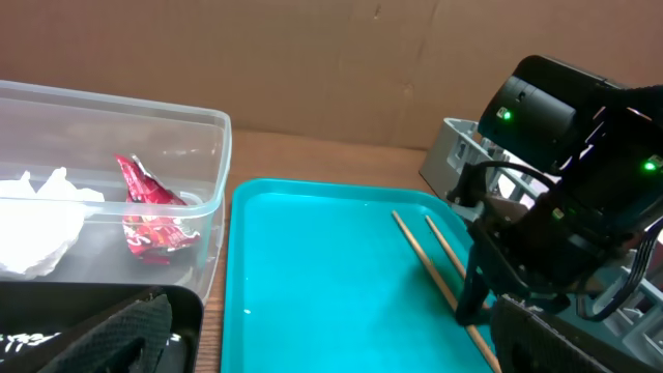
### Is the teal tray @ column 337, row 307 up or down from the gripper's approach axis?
The gripper should go down.

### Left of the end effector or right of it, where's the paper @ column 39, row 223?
I'd say left.

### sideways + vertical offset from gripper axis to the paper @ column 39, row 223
It's 18.4 cm left and 4.1 cm down in the gripper's frame.

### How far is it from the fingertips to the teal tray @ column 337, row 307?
My estimate: 22.4 cm.

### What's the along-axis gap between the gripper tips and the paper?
The paper: 10.8 cm.

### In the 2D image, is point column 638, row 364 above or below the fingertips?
In the 2D image, point column 638, row 364 is below the fingertips.

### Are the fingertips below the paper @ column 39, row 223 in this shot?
Yes.

